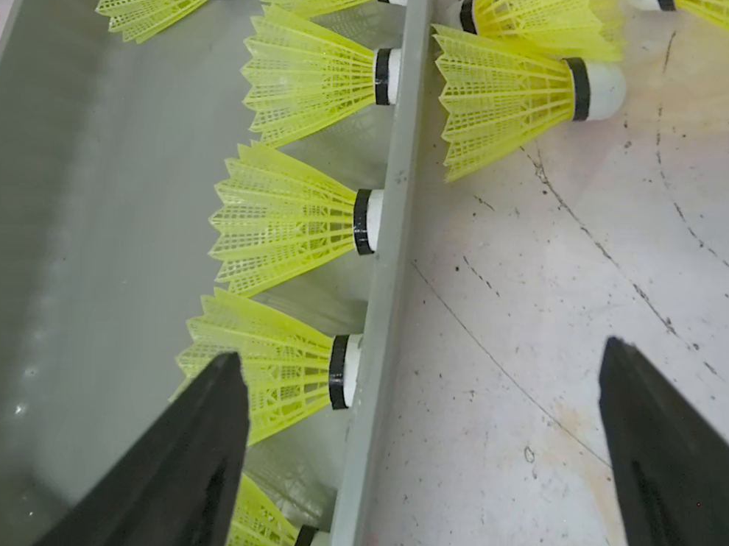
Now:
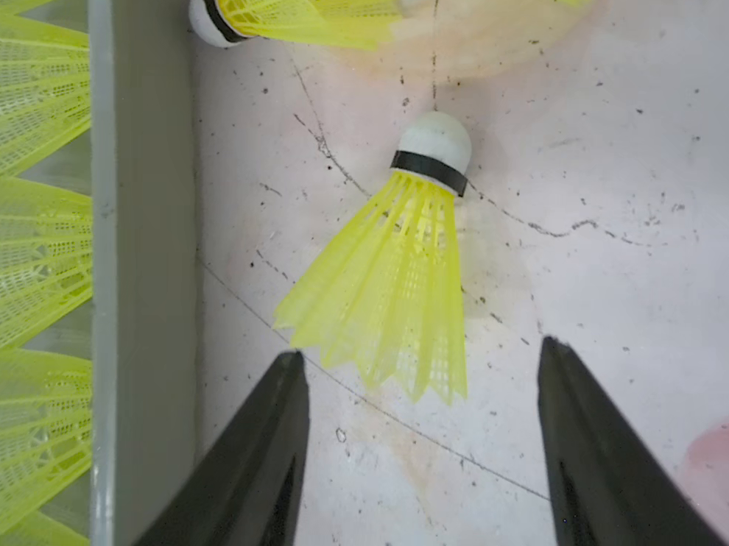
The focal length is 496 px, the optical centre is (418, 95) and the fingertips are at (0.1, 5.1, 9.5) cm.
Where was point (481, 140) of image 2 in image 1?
[704, 191]
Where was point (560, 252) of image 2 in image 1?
out of view
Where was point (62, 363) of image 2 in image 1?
[287, 319]
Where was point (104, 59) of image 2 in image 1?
[415, 57]
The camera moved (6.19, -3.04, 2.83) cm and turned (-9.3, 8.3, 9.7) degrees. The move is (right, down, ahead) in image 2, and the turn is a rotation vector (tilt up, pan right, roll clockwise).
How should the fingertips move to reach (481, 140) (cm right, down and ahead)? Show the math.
Match in image 1: (704, 191)
Lens distortion: small
With the camera's turn undone = (704, 191) rotated by (9.3, -8.3, -9.7) degrees = (617, 66)
Disparity in x = 617 − 481 = 136 px
Pixels from centre = 617 − 418 = 199 px
Depth = (focal length × move right − pixels from centre × move ahead) / disparity = (496 × 6.19 − 199 × 2.83) / 136 = (3070.24 − 563.17) / 136 = 2507.07 / 136 = 18.4 cm
Right of the camera ≈ 2.3 cm
Down from the camera ≈ 1.5 cm
Offset = (right, down, depth) − fingertips = (2.3, 1.5, 18.4) − (0.1, 5.1, 9.5) = (2.2, -3.6, 8.9) cm
Between the fingers? no
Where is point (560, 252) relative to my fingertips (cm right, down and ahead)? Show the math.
Match in image 1: out of view, so can't triangulate
Depth by eye ≈ 17.4 cm
Right of the camera ≈ 5.0 cm
Down from the camera ≈ 5.1 cm
Offset = (right, down, depth) − fingertips = (5.0, 5.1, 17.4) − (0.1, 5.1, 9.5) = (4.9, 0.0, 7.9) cm
Between the fingers? no
